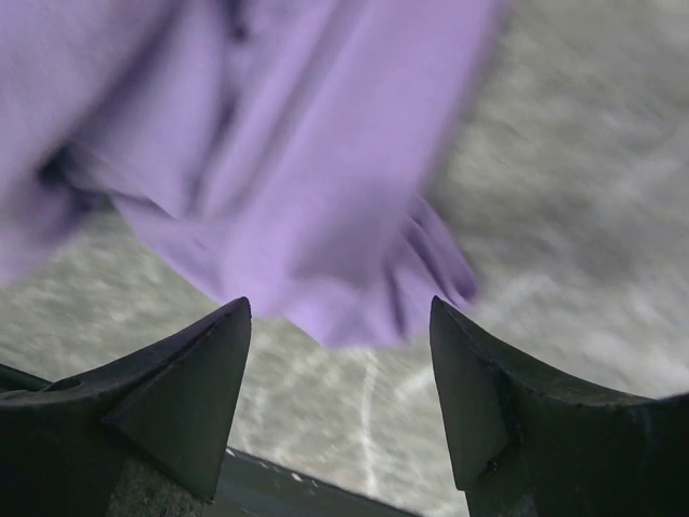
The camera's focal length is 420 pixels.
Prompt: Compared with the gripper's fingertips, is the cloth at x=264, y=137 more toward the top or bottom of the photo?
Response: top

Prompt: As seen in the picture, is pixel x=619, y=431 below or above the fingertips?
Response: below

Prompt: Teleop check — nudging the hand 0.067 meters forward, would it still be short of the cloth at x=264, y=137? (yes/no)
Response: no

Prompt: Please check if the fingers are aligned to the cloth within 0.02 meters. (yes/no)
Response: no

